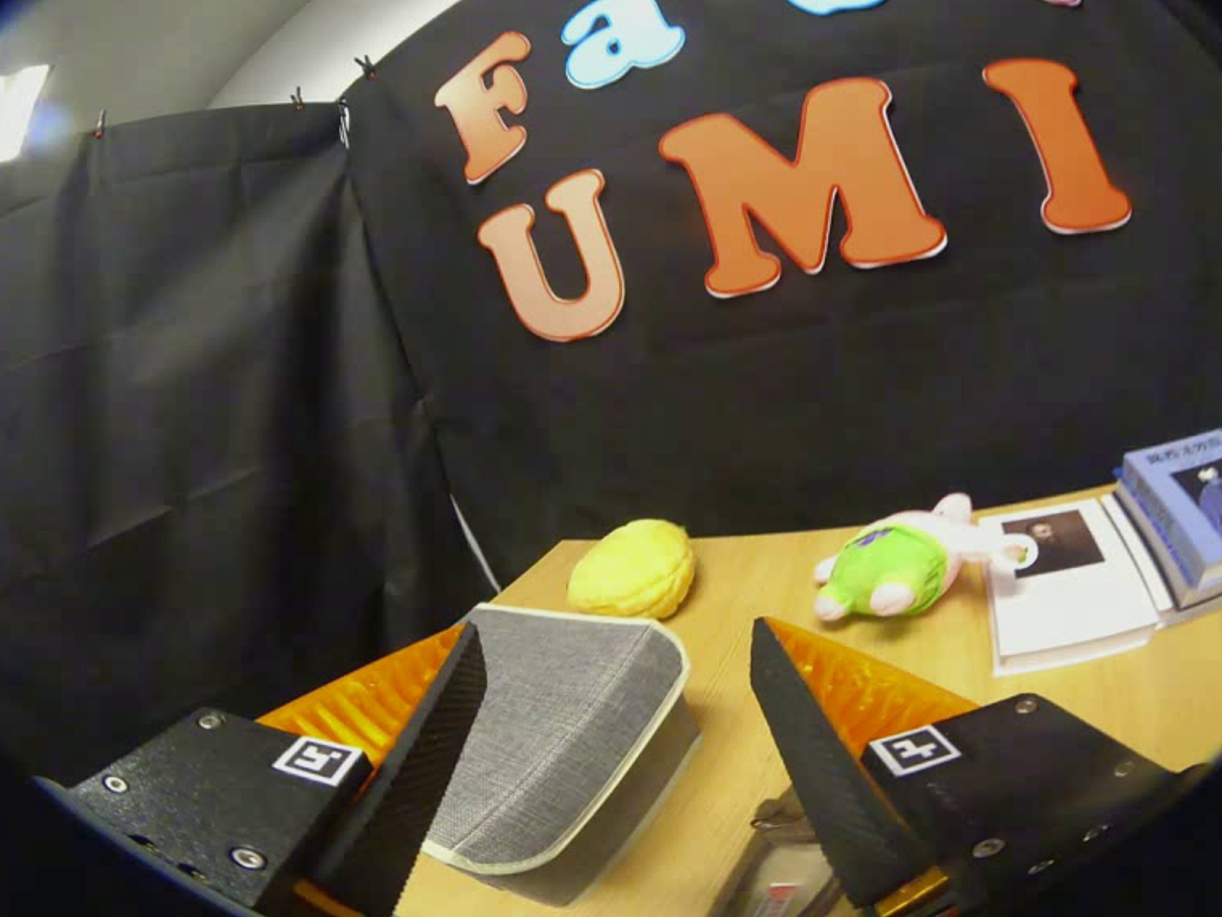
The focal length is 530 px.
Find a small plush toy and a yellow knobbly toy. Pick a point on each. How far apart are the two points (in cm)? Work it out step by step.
Small plush toy: at (891, 571), depth ≈ 42.1 cm
Yellow knobbly toy: at (634, 571), depth ≈ 59.5 cm
Difference in the image plane ≈ 23.9 cm
Depth difference = 59.5 − 42.1 = 17.4 cm
Straight-line distance = √(difference in the image plane² + depth difference²) = √(23.9² + 17.4²) = 29.6 cm
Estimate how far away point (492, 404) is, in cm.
111.0
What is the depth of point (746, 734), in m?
0.38
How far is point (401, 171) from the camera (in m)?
1.05
